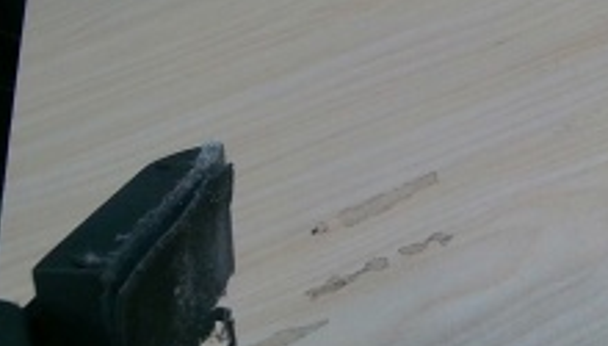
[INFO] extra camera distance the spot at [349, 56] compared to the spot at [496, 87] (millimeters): 40
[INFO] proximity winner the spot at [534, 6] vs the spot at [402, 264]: spot at [402, 264]
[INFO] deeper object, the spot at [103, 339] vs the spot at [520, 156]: spot at [520, 156]
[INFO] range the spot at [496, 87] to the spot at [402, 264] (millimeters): 91
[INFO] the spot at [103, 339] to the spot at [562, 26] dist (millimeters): 247
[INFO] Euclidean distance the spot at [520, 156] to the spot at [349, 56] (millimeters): 102
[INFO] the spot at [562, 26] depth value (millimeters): 256
